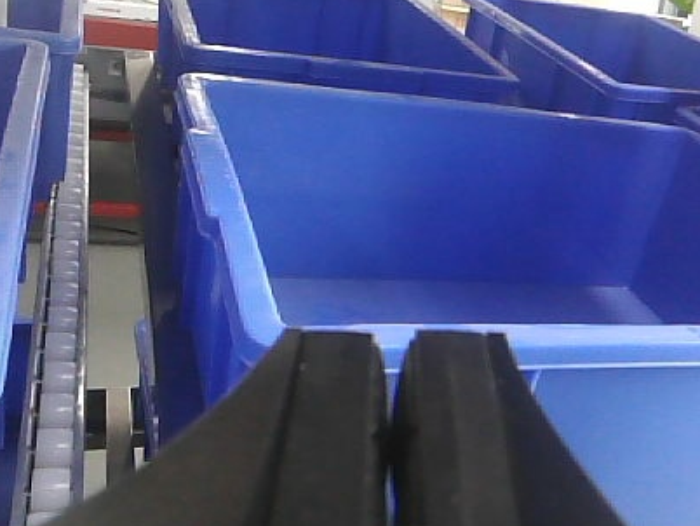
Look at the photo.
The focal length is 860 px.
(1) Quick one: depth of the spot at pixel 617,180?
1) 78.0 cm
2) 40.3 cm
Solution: 1
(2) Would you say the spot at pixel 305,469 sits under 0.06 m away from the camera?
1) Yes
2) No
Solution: 2
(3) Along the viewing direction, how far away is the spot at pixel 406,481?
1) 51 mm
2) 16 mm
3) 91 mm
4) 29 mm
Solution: 3
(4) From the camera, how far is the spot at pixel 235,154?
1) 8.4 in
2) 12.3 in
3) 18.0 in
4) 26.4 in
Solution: 4
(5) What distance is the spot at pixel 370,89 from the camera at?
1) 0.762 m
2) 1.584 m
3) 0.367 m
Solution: 1
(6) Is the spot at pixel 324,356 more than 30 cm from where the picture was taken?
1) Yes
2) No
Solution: 2
